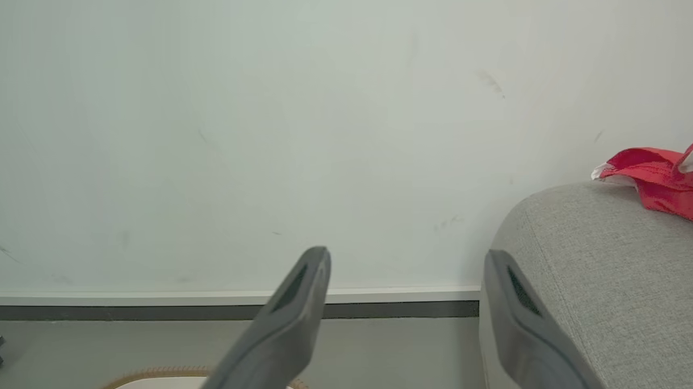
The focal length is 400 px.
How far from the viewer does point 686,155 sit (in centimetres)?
28.2

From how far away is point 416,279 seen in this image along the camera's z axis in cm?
70.4

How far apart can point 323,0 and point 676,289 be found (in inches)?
19.85

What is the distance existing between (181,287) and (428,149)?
55.1 centimetres

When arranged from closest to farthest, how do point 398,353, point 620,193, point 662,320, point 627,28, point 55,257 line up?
point 662,320
point 620,193
point 627,28
point 398,353
point 55,257

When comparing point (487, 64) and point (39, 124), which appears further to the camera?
point (39, 124)

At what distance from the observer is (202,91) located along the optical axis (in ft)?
2.02

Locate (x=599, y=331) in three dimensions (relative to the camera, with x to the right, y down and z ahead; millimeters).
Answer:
(180, 98, 247)

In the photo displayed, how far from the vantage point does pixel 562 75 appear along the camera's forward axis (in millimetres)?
510

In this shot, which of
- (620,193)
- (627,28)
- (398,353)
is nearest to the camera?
(620,193)

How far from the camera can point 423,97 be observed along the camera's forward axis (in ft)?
1.84

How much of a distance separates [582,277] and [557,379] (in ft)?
0.94

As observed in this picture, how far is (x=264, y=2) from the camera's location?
1.797 ft

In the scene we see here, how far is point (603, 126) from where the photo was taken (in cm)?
52.6

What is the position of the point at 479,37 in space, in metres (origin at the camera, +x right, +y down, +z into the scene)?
(0.173, -0.207, 0.513)

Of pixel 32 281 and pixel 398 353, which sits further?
pixel 32 281

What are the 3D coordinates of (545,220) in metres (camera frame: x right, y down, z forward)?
(0.209, 0.026, 0.387)

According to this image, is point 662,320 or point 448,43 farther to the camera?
point 448,43

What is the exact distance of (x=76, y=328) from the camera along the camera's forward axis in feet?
2.83

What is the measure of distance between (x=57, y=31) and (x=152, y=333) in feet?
1.78

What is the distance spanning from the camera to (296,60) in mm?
572

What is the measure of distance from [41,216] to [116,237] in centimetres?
13.7

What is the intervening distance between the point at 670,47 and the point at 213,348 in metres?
0.88
